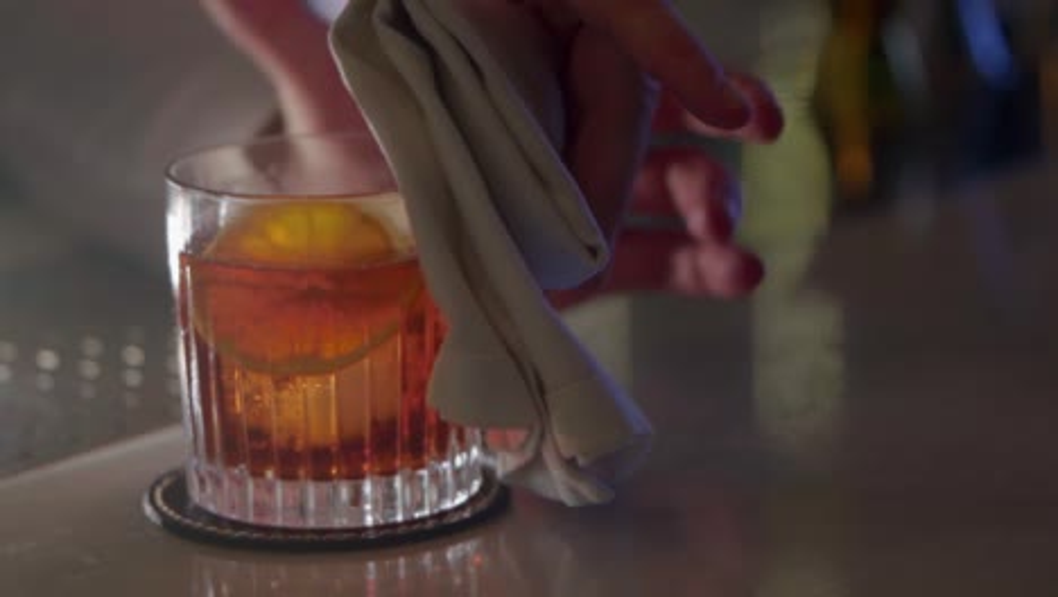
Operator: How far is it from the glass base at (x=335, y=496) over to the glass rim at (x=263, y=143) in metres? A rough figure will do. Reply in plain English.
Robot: As the crow flies, the glass base at (x=335, y=496) to the glass rim at (x=263, y=143) is 0.11 metres.
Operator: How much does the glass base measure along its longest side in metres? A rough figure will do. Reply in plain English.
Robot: The span of the glass base along its longest direction is 0.08 metres.
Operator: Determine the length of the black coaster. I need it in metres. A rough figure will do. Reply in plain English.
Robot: Tip to tip, the black coaster measures about 0.10 metres.
